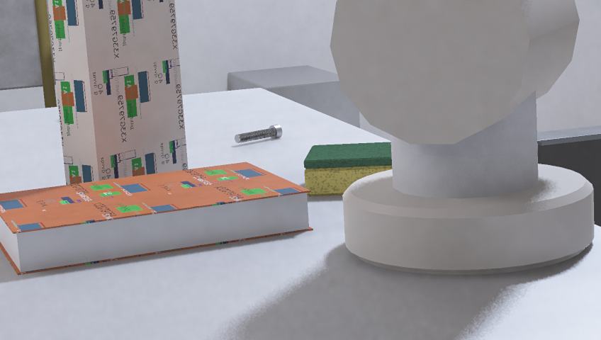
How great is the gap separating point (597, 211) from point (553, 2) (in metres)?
1.58

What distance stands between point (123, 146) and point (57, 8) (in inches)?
4.07

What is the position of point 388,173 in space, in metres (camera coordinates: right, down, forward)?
(0.052, 0.002, 0.727)

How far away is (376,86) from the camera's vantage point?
63.4cm

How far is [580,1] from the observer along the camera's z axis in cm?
501.8

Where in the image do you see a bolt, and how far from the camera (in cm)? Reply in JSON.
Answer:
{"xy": [260, 134], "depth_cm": 108.8}

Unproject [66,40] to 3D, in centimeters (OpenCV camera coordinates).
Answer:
(-15.7, -8.7, 82.0)

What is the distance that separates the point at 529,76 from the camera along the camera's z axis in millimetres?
615

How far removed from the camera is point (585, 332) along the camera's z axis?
52.8cm

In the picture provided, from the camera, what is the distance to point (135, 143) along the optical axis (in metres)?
0.85

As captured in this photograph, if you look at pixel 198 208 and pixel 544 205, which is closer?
pixel 544 205

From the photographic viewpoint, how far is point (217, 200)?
73.1cm

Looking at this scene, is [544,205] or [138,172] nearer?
[544,205]

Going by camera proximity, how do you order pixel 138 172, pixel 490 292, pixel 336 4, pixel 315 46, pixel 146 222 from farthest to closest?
pixel 315 46 → pixel 138 172 → pixel 146 222 → pixel 336 4 → pixel 490 292

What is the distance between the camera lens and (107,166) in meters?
0.83

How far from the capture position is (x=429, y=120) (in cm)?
62.6

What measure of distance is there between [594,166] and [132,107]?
1459 millimetres

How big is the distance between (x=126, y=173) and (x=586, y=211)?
0.34m
